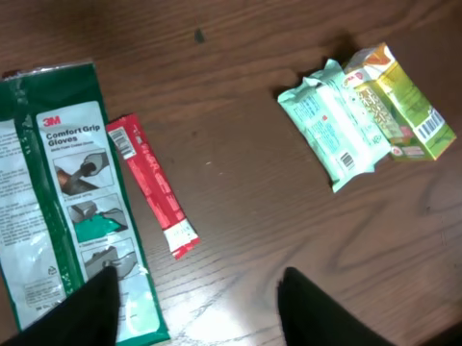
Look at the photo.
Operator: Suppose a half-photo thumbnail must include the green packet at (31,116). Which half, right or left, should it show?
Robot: Left
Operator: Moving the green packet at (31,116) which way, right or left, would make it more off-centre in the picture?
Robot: Left
